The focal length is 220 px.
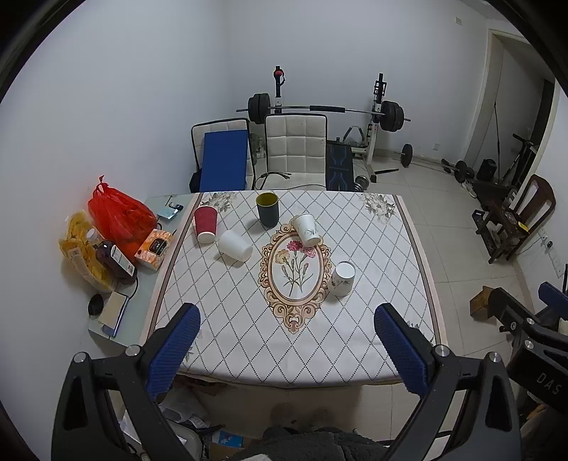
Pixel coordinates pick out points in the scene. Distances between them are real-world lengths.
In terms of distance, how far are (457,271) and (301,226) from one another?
1.603 meters

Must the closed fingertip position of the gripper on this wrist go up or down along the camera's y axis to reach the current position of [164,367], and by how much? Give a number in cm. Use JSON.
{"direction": "down", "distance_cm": 2.2}

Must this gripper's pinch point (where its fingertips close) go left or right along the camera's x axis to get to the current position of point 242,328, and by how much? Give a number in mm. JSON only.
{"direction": "left", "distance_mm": 118}

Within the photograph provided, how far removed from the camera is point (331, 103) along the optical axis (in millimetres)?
2065

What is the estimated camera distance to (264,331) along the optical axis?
0.549m

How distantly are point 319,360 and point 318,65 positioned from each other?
2.490 m

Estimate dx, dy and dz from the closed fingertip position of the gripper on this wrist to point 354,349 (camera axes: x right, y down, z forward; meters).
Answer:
(0.179, 0.251, 0.372)

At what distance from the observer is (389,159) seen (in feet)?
8.288

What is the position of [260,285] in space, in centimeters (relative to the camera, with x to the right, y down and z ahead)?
(-7.5, 13.5, 63.8)

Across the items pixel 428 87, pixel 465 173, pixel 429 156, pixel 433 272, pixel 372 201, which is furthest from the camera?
pixel 429 156

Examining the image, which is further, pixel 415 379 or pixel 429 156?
pixel 429 156

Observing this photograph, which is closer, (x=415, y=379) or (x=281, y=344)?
(x=415, y=379)

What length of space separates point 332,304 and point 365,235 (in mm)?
291

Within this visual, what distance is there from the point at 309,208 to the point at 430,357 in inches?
30.73

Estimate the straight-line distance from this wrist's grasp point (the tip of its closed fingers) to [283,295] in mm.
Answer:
500

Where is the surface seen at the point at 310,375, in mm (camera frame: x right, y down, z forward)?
(61, 335, 466)

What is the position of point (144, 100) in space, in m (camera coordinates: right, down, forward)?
(-0.718, -0.712, 0.759)

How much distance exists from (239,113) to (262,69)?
589 mm

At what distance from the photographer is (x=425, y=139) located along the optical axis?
223.0 cm

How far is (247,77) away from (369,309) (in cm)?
245.1

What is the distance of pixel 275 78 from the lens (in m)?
1.673

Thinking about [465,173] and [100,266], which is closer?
[100,266]

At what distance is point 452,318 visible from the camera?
1174mm

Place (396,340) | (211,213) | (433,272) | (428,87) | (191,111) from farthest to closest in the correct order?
(428,87)
(433,272)
(191,111)
(211,213)
(396,340)

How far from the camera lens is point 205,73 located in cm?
128.5

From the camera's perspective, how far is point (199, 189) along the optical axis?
4.366ft

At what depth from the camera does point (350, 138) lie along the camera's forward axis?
2.350 metres
